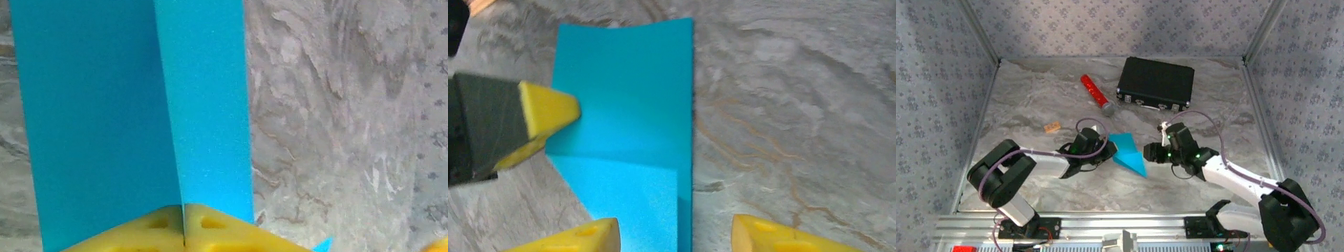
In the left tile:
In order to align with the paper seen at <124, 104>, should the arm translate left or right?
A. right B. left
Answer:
B
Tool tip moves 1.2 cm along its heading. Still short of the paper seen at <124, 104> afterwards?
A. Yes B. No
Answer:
A
